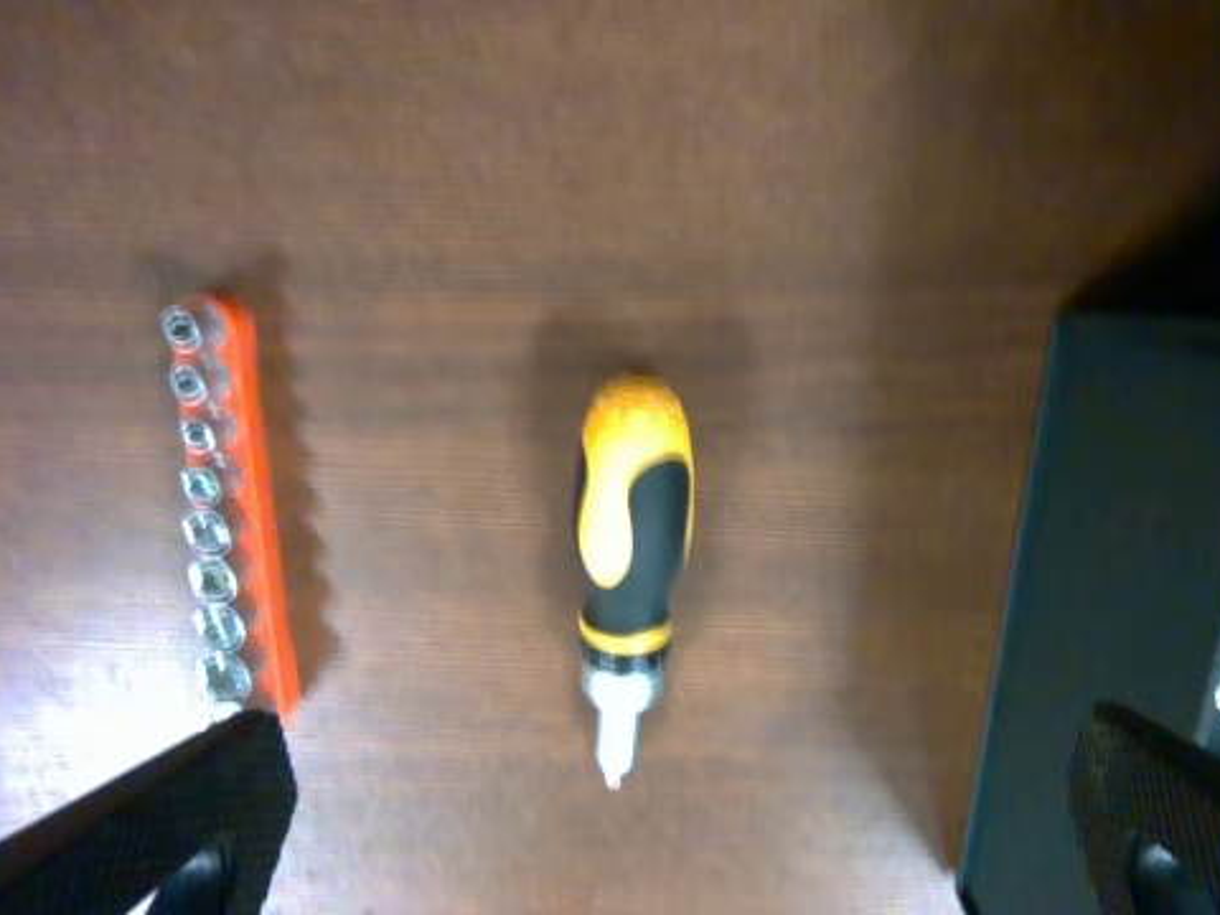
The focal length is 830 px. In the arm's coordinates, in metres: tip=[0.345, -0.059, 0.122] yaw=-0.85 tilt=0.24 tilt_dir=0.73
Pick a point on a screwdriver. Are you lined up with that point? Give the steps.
Screwdriver: at (636, 474)
Going straight down, the gripper lands at: (685, 504)
Offset right in the image ~ -0.012 m
Offset up in the image ~ 0.009 m
Image right, in the arm's axes = (cos(yaw), sin(yaw)) = (cos(-0.85), sin(-0.85)) = (0.660, -0.751)
Image up, in the arm's axes = (-sin(yaw), cos(yaw)) = (0.751, 0.660)
Move = offset right * image right + offset up * image up = -0.012 * (0.660, -0.751) + 0.009 * (0.751, 0.660) = (-0.001, 0.015) m
Target = tip + move = (0.345, -0.059) + (-0.001, 0.015) = (0.344, -0.044) m
Length of the move = sqrt((-0.001)**2 + 0.015**2) = 0.015 m
Lined up (within 0.02 m)? 0.015 < 0.02, so yes
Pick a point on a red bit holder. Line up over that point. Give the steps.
Red bit holder: at (207, 321)
Going straight down, the gripper lands at: (685, 504)
Offset right in the image ~ -0.118 m
Offset up in the image ~ 0.042 m
Image right, in the arm's axes = (cos(yaw), sin(yaw)) = (cos(-0.85), sin(-0.85)) = (0.660, -0.751)
Image up, in the arm's axes = (-sin(yaw), cos(yaw)) = (0.751, 0.660)
Move = offset right * image right + offset up * image up = -0.118 * (0.660, -0.751) + 0.042 * (0.751, 0.660) = (-0.046, 0.116) m
Target = tip + move = (0.345, -0.059) + (-0.046, 0.116) = (0.299, 0.057) m
Length of the move = sqrt((-0.046)**2 + 0.116**2) = 0.125 m
Lined up already (within 0.02 m)? 0.125 >= 0.02, so no
